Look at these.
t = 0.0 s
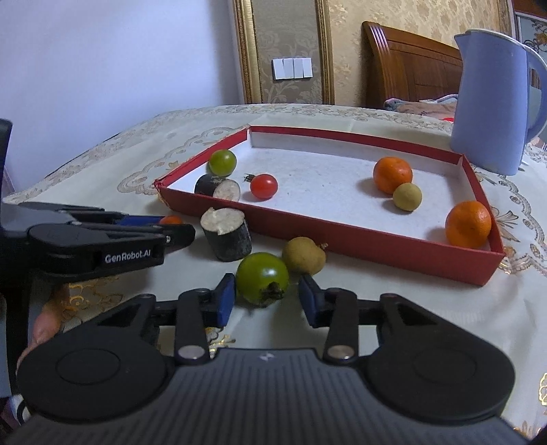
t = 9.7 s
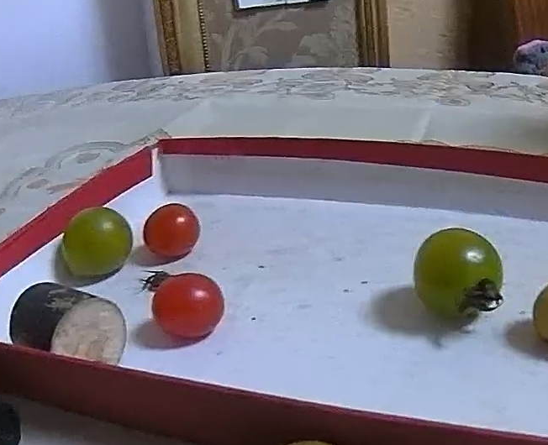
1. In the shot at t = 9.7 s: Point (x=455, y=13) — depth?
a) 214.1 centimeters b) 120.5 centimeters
b
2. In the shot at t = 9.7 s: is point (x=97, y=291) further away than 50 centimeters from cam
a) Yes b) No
b
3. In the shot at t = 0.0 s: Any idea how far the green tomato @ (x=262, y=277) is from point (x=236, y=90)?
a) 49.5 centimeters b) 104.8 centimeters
b
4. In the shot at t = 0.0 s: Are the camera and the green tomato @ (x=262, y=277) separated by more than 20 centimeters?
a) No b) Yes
a
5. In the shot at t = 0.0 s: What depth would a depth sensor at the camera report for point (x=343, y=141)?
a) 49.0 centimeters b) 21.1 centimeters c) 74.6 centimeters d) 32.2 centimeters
d
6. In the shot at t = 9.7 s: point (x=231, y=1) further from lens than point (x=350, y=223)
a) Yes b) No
a
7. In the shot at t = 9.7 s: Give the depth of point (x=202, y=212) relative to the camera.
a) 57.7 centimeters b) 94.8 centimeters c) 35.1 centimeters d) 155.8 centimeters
c
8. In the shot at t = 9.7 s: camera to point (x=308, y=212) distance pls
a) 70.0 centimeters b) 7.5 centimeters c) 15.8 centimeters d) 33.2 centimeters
d
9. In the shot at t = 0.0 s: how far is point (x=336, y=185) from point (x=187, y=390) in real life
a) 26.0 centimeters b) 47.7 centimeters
a
